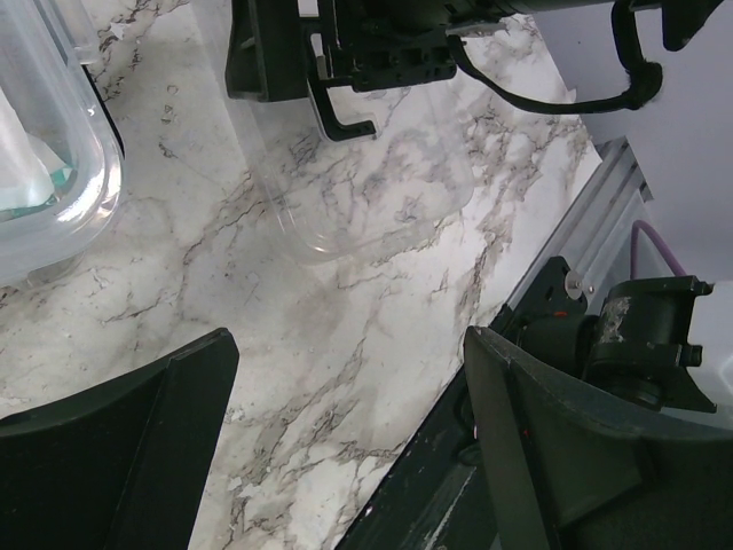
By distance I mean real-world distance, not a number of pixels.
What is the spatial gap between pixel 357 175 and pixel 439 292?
0.363 ft

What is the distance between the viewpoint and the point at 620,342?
0.951 ft

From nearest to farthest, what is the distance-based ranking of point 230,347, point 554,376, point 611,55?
point 554,376 → point 230,347 → point 611,55

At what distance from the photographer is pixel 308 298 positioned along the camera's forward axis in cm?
28.7

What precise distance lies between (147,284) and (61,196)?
129 millimetres

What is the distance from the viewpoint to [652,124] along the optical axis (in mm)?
502

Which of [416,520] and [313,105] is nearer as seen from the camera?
[313,105]

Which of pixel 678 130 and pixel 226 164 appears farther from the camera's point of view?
pixel 678 130

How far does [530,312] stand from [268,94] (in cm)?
31.0

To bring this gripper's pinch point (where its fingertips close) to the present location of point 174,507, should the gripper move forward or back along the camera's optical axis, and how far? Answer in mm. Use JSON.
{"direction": "back", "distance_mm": 47}

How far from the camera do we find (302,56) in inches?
7.25

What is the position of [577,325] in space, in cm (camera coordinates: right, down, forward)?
(16.2, 3.5, 35.0)

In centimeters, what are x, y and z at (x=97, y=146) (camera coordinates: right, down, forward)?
(-7.2, -3.5, 11.7)

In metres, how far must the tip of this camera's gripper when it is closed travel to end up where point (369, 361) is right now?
0.166

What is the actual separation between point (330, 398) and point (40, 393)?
0.155 m

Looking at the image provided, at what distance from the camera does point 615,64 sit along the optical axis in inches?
18.96

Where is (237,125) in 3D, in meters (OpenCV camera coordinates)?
(-0.080, -0.093, 0.269)

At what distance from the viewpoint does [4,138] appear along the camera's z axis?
0.110m

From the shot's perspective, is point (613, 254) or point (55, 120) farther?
point (613, 254)

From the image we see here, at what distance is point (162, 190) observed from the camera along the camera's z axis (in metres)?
0.242

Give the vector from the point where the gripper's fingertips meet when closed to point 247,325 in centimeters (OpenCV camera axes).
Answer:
(-6.5, 0.8, 11.5)

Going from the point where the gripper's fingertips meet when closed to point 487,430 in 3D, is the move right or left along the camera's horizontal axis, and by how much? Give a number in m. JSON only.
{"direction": "right", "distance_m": 0.039}

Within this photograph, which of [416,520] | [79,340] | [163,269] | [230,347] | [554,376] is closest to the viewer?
[554,376]

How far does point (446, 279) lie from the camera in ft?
1.177

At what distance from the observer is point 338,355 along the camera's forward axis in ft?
0.974

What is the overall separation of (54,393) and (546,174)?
436mm

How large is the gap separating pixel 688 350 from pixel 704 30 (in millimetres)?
347
